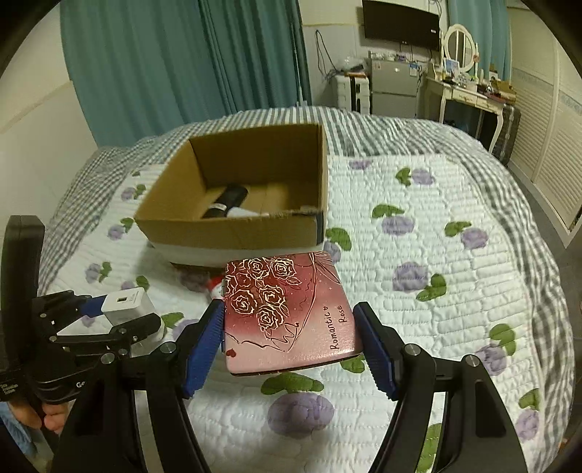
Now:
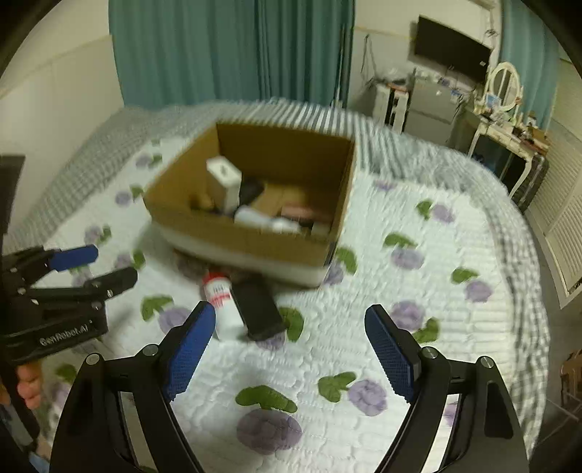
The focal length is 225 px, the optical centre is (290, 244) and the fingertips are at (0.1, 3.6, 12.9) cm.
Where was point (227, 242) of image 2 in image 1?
[221, 243]
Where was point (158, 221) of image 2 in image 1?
[154, 240]
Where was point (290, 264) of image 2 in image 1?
[285, 250]
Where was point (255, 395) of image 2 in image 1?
[279, 382]
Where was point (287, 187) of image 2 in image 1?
[269, 186]
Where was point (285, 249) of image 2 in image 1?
[277, 236]
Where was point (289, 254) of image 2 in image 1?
[282, 241]
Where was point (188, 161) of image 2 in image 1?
[171, 177]
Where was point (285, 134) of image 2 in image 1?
[257, 135]
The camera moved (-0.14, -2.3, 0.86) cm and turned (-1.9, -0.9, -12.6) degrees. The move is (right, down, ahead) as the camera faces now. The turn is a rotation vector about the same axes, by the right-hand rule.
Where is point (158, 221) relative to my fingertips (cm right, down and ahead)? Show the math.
Same point in image 1: (154, 240)
Lens distortion: too large to triangulate
Depth ≈ 23.2 cm
Right of the camera ≈ -15.6 cm
Down from the camera ≈ -2.7 cm
Offset = (right, down, depth) - fingertips = (-15.6, -2.7, 23.2) - (0.1, 3.6, 12.9) = (-15.7, -6.3, 10.3) cm
Is that point where the fingertips would close? no
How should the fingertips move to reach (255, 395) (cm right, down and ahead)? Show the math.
Same point in image 1: (279, 382)
Lens distortion: too large to triangulate
Depth ≈ 16.4 cm
Right of the camera ≈ -3.1 cm
Down from the camera ≈ 13.3 cm
Offset = (right, down, depth) - fingertips = (-3.1, 13.3, 16.4) - (0.1, 3.6, 12.9) = (-3.2, 9.7, 3.5) cm
Is that point where the fingertips would close? no
